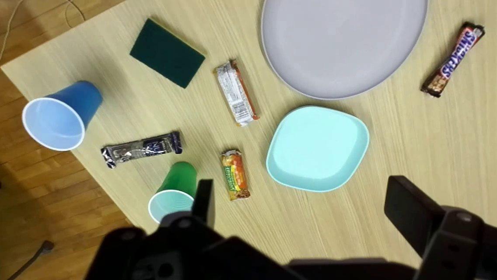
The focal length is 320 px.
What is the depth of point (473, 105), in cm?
61.0
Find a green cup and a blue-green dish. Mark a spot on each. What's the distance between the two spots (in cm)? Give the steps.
Green cup: pixel (176, 183), depth ≈ 58.8 cm
Blue-green dish: pixel (317, 147), depth ≈ 65.3 cm
Difference in the image plane ≈ 28.4 cm
Depth difference = 65.3 − 58.8 = 6.5 cm
Distance = √(difference in the image plane² + depth difference²) = √(28.4² + 6.5²) = 29.1 cm
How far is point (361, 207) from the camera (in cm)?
74.4
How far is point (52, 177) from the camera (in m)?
1.59
